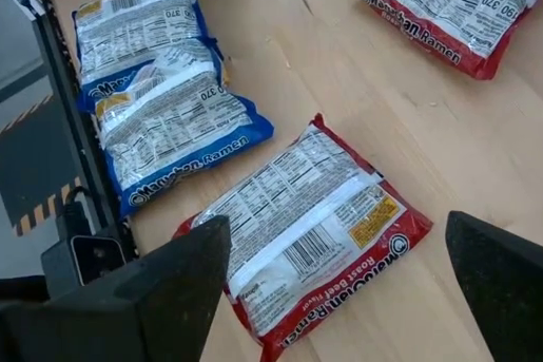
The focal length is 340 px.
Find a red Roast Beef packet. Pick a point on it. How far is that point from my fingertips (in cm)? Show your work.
Where the fingertips would meet: at (340, 231), depth ≈ 10.9 cm
Red Roast Beef packet: at (303, 235), depth ≈ 20.4 cm
Forward = object depth - fingertip depth = 20.4 - 10.9 = 9.5 cm
Right of the fingertips ≈ -1.3 cm
Down from the fingertips ≈ 1.9 cm
Total distance = √(forward² + right² + down²) = √(9.5² + (-1.3)² + 1.9²) = 9.8 cm
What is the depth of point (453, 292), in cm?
21.6
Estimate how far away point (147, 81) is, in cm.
27.4
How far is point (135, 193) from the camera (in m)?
0.261
